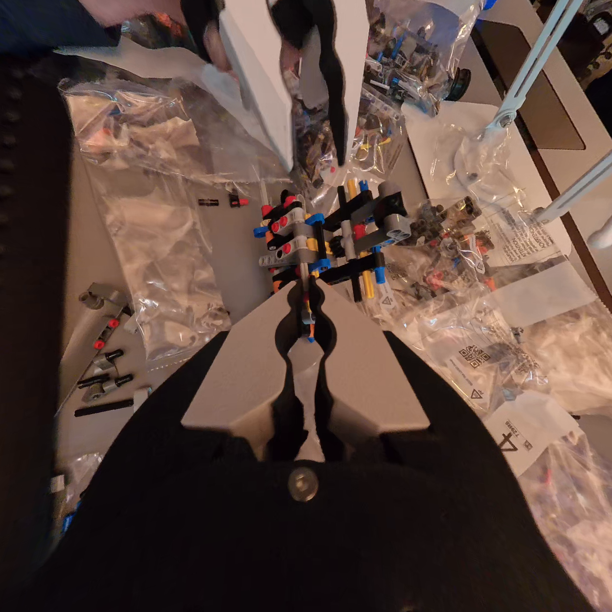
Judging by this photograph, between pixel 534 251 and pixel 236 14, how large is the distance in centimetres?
29.4

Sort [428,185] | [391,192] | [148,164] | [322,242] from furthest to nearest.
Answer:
[428,185]
[148,164]
[322,242]
[391,192]

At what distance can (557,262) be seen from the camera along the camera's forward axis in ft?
0.780

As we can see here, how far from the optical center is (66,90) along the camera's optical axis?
0.189 meters

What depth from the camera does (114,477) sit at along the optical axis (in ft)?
0.175

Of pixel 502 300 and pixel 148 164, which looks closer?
pixel 148 164

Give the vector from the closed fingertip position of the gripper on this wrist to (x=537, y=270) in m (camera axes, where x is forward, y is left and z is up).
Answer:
(0.091, -0.219, 0.019)

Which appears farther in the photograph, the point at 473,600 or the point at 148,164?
the point at 148,164

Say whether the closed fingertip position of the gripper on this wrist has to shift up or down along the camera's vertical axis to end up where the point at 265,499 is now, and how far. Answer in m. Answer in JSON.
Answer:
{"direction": "down", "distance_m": 0.050}

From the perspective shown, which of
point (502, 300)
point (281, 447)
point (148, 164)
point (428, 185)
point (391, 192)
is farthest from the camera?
point (428, 185)

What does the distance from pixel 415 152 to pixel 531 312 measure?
0.204 m

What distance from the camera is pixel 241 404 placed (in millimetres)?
68

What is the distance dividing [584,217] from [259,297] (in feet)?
1.350

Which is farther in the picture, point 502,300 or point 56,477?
point 502,300

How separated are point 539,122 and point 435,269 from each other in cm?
32.9

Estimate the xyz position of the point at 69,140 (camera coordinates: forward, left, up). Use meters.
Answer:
(0.210, 0.193, 0.136)

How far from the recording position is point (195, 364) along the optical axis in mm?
80

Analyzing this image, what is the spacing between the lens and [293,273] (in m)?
0.155

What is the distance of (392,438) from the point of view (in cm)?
6.2

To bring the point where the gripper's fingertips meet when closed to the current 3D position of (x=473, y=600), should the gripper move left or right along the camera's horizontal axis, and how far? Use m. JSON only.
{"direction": "right", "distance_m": 0.024}

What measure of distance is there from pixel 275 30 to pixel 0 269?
208 mm

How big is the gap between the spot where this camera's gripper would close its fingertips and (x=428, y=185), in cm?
21.4

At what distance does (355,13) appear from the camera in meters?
0.127

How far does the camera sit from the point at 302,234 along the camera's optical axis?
14.5 centimetres

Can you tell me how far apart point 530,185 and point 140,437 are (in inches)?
17.16

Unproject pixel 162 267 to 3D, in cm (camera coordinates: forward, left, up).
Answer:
(19.7, 11.0, 3.0)

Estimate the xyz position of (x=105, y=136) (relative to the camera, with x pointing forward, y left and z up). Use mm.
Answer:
(205, 160, 135)
